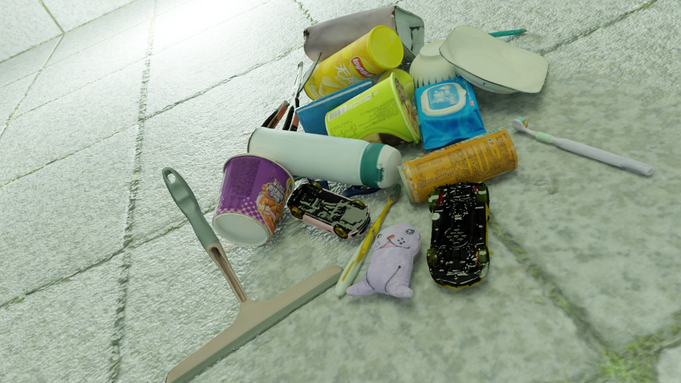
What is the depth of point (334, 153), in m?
0.67
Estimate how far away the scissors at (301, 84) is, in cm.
88.2
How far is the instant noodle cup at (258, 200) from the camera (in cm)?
69.8
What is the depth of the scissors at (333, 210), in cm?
70.6
